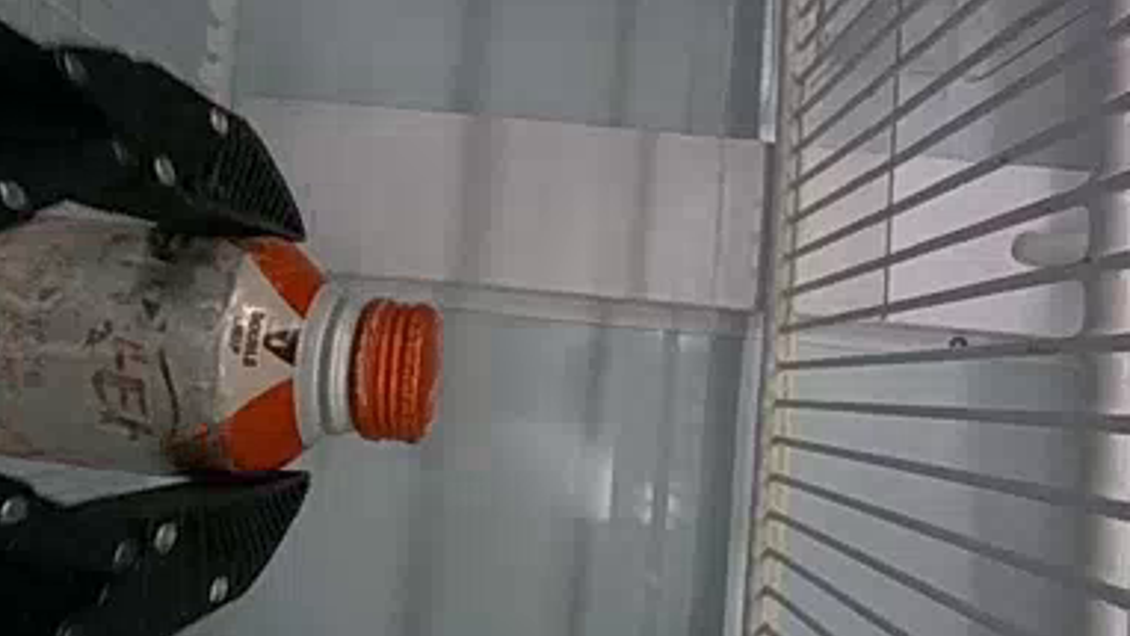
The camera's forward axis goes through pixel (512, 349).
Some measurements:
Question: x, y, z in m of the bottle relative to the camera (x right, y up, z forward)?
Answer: (-0.073, -0.001, 0.140)

